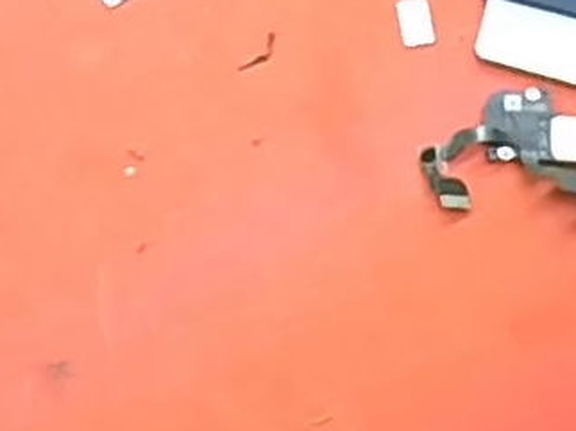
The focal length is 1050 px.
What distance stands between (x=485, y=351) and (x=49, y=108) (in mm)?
110

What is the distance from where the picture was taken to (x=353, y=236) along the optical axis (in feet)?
0.751

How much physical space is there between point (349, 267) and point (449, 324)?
0.95 inches

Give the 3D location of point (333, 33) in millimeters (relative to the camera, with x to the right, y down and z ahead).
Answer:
(11, -42, 240)

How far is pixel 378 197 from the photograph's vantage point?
231 millimetres

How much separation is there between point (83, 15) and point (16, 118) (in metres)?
0.029

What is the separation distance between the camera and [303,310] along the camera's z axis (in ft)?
0.738

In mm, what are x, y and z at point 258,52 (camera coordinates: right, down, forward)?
(-7, -37, 239)

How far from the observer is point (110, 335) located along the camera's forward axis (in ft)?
0.725

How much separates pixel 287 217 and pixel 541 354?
6.1cm

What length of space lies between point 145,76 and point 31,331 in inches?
2.46

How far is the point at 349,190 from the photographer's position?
0.759 feet

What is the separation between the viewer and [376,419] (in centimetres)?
22.0

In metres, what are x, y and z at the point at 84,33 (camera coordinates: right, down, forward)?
(-0.047, -0.042, 0.239)

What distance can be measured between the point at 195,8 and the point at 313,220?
0.058m

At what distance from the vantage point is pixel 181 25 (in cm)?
24.0

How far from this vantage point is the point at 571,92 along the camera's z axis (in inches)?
9.35

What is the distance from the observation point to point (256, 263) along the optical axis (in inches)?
8.93
